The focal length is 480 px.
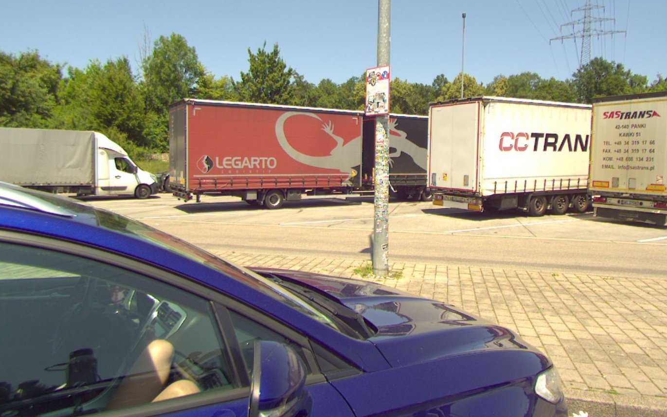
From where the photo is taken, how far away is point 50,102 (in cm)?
3751

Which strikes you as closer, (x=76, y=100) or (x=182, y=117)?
(x=182, y=117)

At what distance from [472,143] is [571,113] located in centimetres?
540

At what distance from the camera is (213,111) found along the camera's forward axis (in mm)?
17446

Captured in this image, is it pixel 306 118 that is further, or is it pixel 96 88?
pixel 96 88

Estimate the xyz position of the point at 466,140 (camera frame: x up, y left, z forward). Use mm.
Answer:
(2224, -4476, 16218)

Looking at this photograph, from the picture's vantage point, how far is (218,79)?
1690 inches

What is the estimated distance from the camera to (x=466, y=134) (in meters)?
16.2

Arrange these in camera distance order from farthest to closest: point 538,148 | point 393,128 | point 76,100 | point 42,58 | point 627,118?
1. point 42,58
2. point 76,100
3. point 393,128
4. point 538,148
5. point 627,118

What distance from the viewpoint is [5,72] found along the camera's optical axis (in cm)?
3678

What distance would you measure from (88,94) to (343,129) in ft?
84.9

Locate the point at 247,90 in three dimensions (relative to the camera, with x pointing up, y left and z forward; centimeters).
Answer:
(1032, 783, 4289)

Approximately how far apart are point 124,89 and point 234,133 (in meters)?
23.3

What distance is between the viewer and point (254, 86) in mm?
43724

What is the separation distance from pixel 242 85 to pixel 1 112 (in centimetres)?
1987

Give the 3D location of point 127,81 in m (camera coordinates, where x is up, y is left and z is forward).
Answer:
(10.14, 17.21, 38.90)

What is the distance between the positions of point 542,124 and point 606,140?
86.9 inches

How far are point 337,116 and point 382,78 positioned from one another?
14152mm

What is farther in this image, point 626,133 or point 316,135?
point 316,135

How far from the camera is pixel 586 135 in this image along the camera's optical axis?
16.2m

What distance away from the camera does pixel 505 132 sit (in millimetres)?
16500

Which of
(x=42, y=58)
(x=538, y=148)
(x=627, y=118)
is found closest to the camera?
(x=627, y=118)

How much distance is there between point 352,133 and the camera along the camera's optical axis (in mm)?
20844
